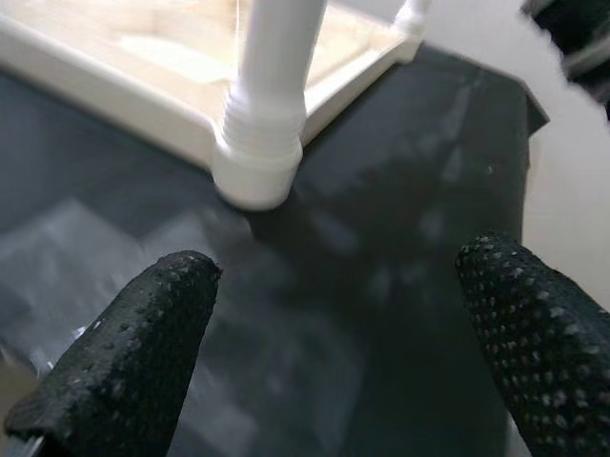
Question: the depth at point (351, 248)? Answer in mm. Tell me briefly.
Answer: Point (351, 248) sits 236 millimetres from the camera.

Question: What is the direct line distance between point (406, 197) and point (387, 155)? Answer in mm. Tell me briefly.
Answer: The 3D distance between point (406, 197) and point (387, 155) comes to 61 millimetres.

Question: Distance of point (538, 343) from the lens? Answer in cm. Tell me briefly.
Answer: Along the camera's viewing axis, point (538, 343) is 6.9 centimetres out.

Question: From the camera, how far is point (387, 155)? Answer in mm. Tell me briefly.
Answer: The z-distance from the camera to point (387, 155) is 340 millimetres.

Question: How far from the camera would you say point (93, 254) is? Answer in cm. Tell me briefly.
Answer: Point (93, 254) lies at roughly 18.8 centimetres from the camera.

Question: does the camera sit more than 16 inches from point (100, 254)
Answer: no

